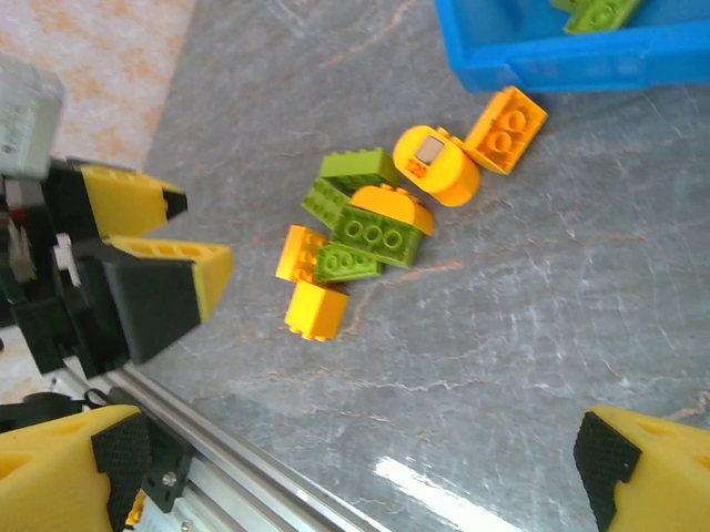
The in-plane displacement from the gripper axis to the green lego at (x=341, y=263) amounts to 1.6 cm left and 8.8 cm down.
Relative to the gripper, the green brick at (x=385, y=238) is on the right.
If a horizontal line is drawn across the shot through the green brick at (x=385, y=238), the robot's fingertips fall below it.
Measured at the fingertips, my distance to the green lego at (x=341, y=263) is 27.4 cm.
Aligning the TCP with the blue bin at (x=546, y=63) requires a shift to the right.
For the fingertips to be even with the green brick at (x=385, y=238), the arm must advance 23.0 cm.
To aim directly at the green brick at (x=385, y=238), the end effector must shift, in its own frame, down.
